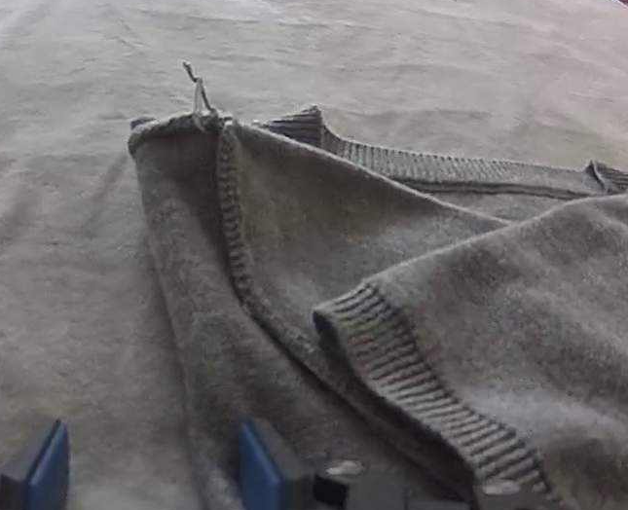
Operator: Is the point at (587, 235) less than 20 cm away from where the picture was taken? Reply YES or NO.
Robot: NO
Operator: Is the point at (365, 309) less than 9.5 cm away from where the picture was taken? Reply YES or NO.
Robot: NO
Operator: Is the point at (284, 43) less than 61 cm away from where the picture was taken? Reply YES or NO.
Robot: YES
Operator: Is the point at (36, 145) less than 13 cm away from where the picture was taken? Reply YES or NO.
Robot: NO
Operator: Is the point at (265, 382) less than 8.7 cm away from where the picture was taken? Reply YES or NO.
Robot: NO
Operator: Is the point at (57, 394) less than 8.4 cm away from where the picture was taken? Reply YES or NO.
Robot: NO
